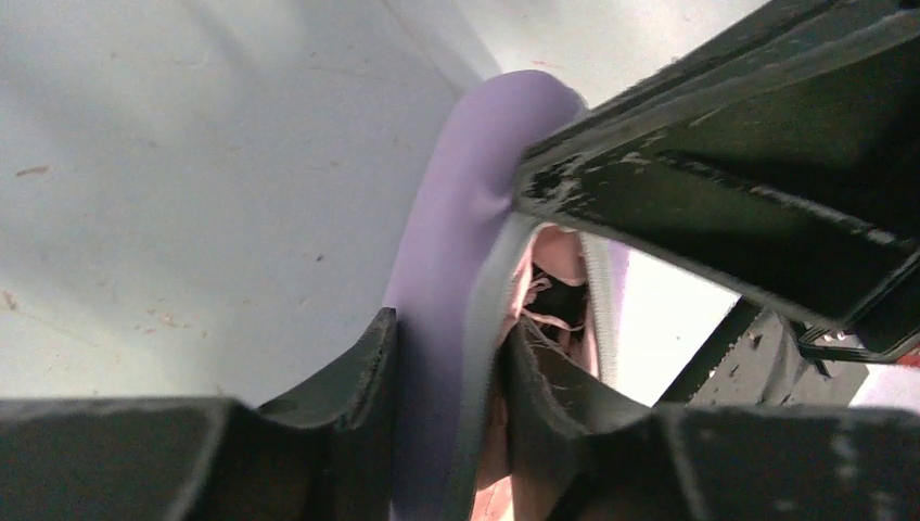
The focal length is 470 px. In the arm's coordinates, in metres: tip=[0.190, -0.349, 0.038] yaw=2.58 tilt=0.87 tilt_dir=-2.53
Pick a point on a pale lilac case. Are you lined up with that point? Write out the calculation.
Pale lilac case: at (455, 207)
Going straight down, the gripper lands at: (417, 301)
Error right in the image ≈ -0.007 m (as if seen from straight overhead; perspective puts the point's pixel right of the landing spot)
Error up in the image ≈ 0.035 m
Image right, in the arm's axes = (cos(yaw), sin(yaw)) = (cos(2.58), sin(2.58)) = (-0.846, 0.533)
Image up, in the arm's axes = (-sin(yaw), cos(yaw)) = (-0.533, -0.846)
Move = error right × image right + error up × image up = -0.007 × (-0.846, 0.533) + 0.035 × (-0.533, -0.846) = (-0.013, -0.033) m
Target = tip + move = (0.190, -0.349) + (-0.013, -0.033) = (0.177, -0.382) m
Distance to move = √((-0.013)² + (-0.033)²) = 0.035 m
Lined up (within 0.02 m)? 0.035 ≥ 0.02, so no
